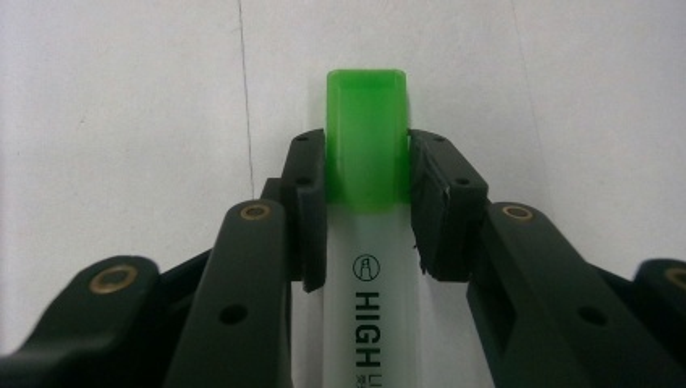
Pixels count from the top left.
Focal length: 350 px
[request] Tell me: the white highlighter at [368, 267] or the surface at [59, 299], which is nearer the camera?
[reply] surface at [59, 299]
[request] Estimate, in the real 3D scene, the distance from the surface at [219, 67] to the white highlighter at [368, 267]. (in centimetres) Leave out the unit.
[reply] 8.3
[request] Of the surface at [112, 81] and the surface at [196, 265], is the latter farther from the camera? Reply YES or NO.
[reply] NO
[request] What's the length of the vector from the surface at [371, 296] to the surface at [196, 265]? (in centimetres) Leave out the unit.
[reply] 4.2
